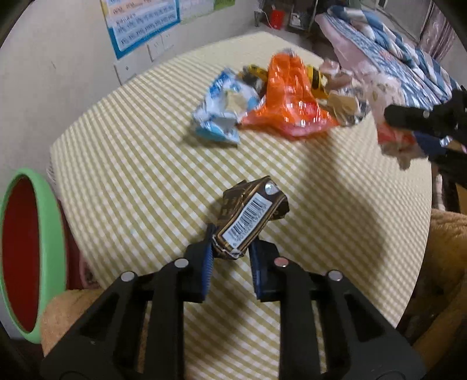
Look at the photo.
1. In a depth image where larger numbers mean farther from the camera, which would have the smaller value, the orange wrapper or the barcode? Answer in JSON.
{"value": "the barcode"}
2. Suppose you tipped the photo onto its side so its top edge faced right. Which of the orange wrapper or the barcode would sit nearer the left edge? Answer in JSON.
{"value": "the barcode"}
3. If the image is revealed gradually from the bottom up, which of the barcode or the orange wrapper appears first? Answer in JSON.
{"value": "the barcode"}
